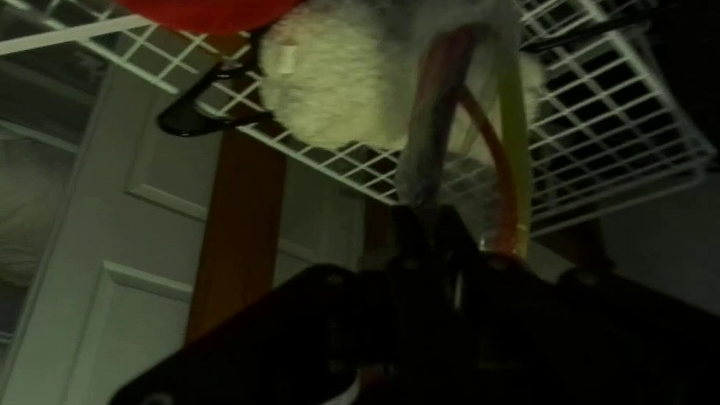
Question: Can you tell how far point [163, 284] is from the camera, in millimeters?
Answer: 1372 mm

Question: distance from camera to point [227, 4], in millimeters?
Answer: 262 mm

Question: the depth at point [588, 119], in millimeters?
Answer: 438 mm

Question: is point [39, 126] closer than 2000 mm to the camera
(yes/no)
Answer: yes

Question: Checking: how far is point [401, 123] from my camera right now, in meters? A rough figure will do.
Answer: 0.31 m

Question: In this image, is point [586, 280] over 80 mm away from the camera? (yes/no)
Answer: yes

